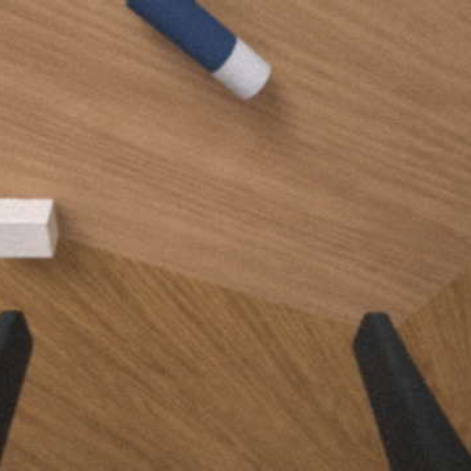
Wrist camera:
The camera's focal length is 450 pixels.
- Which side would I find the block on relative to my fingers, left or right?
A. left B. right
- A.
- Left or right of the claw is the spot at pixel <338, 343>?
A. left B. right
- B.
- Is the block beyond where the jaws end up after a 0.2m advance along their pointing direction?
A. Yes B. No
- B.
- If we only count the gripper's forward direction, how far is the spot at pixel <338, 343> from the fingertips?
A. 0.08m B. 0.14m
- B.
